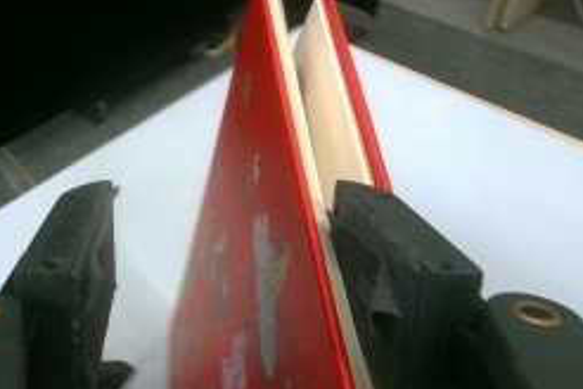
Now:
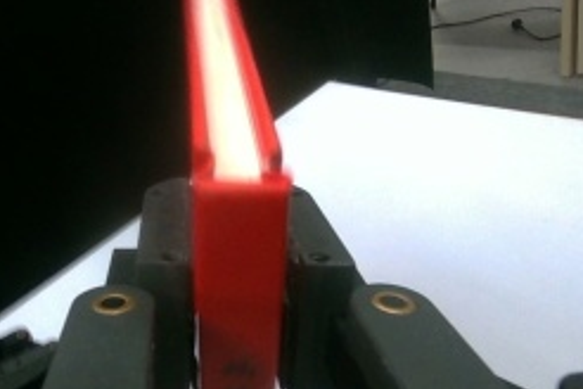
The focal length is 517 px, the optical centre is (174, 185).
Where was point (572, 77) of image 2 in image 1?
[494, 30]
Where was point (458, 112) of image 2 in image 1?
[426, 93]
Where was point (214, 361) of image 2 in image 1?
moved
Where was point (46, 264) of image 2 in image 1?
out of view
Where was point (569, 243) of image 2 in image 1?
[506, 249]
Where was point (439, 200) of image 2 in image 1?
[400, 186]
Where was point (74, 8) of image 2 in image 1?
out of view
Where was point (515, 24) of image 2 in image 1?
out of view
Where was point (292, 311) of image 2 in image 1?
on the gripper
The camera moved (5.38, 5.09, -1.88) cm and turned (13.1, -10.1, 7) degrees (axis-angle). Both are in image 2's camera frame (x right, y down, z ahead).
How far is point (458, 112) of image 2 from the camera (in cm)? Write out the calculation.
In image 1: (426, 93)
Lens distortion: small
Corrected for the turn = (426, 93) rotated by (-13.1, 10.1, -7) degrees = (536, 170)
Parallax in x = 536 − 458 = 78 px
Pixels from centre = 536 − 174 = 362 px
Depth = (focal length × move right − pixels from centre × move ahead) ÷ parallax = (517 × 5.38 − 362 × (-1.88)) ÷ 78 = (2781.46 − (-680.56)) ÷ 78 = 3462.02 ÷ 78 = 44.4 cm
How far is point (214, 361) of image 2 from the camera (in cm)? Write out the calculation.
In image 1: it moved, so can't triangulate
Depth ≈ 8.1 cm
